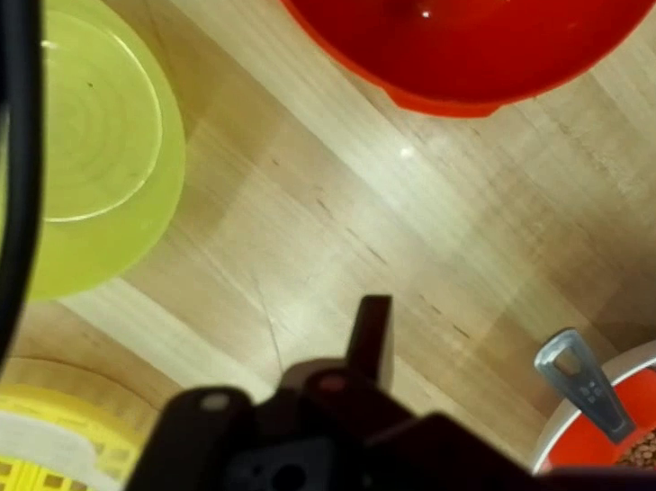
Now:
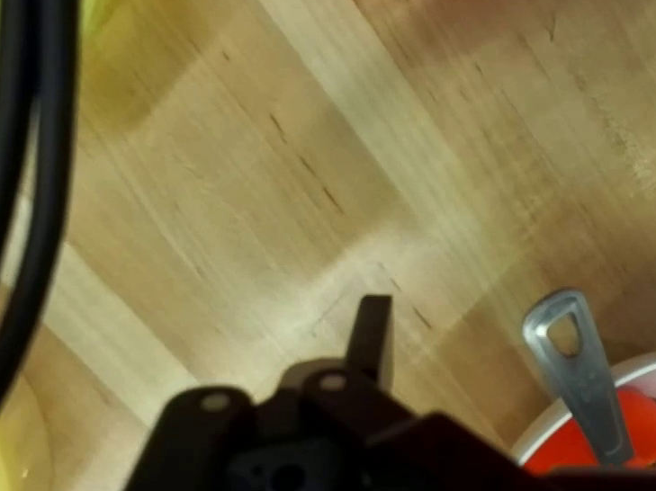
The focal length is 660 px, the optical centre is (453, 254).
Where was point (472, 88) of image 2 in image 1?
[474, 149]
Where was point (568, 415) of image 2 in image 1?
[579, 410]
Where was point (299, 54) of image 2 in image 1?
[332, 149]
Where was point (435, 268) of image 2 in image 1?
[466, 292]
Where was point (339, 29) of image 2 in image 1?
[360, 124]
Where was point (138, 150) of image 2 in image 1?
[221, 244]
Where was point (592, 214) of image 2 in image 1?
[588, 229]
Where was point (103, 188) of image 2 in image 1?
[200, 277]
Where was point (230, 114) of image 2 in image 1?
[286, 205]
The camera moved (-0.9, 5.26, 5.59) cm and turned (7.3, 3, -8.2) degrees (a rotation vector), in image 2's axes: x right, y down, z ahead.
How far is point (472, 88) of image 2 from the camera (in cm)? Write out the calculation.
Match in image 1: (474, 149)
Lens distortion: small
Without the rotation = (474, 149) rotated by (-7.3, -3, 8.2) degrees = (448, 235)
Shift in y = 235 - 88 = 147 px
Pixels from centre = 235 - 254 = -19 px
Depth = (focal length × move down - pixels from centre × move ahead) / shift = (660 × 5.26 - (-19) × 5.59) / 147 = (3471.6 - (-106.21)) / 147 = 3577.81 / 147 = 24.3 cm
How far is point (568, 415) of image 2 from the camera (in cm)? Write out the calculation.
Match in image 1: (579, 410)
Lens distortion: small
Without the rotation = (579, 410) rotated by (-7.3, -3, 8.2) degrees = (518, 515)
Shift in y = 515 - 415 = 100 px
Pixels from centre = 515 - 254 = 261 px
Depth = (focal length × move down - pixels from centre × move ahead) / shift = (660 × 5.26 - 261 × 5.59) / 100 = (3471.6 - 1458.99) / 100 = 2012.61 / 100 = 20.1 cm
